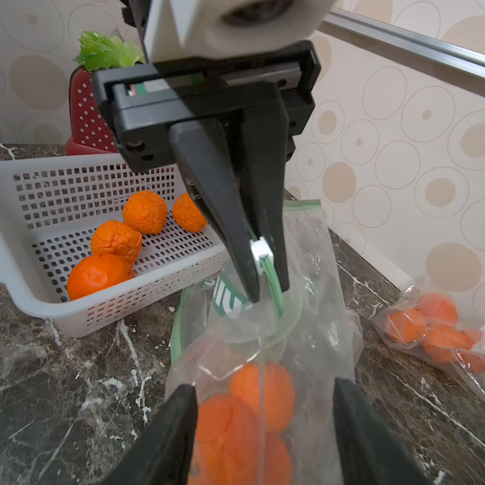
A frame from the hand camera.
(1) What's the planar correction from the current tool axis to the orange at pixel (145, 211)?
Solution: Left by 0.202 m; down by 0.072 m
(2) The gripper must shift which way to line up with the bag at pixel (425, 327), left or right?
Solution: Right
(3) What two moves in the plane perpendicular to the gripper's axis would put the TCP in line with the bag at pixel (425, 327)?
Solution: Right by 0.263 m; down by 0.231 m
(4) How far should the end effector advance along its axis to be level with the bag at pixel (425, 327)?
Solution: 0.281 m
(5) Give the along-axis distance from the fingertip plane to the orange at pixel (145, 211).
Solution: 0.362 m
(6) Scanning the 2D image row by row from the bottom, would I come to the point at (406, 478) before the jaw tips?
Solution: Yes
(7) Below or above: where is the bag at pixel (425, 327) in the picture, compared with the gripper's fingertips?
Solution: Above
